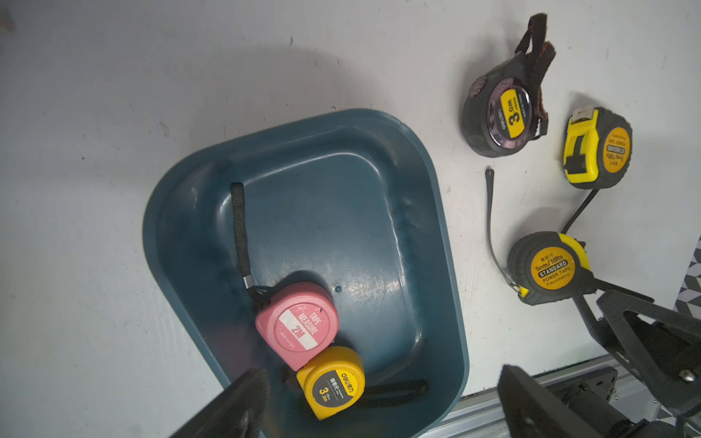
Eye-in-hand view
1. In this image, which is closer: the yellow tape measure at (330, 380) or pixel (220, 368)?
Pixel (220, 368).
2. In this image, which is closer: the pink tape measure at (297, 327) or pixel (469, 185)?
The pink tape measure at (297, 327).
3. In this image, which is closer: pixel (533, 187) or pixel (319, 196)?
Pixel (319, 196).
